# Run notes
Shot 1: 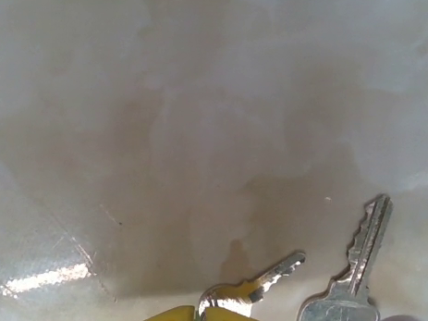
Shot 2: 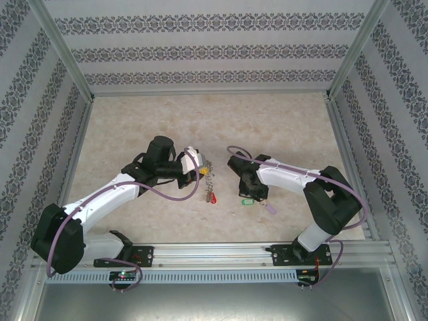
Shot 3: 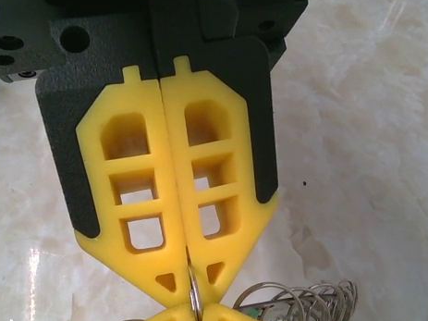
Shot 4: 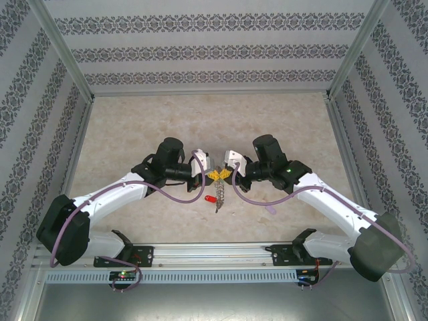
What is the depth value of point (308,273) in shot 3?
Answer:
The camera is 288 mm from point (308,273) in shot 3.
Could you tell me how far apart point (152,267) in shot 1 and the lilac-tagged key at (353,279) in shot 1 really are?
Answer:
About 58 mm apart.
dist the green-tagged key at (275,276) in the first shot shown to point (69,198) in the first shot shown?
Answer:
Somewhere around 60 mm.
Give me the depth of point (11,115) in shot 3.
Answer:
Estimated at 364 mm.
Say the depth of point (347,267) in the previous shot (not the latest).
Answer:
That's 293 mm.
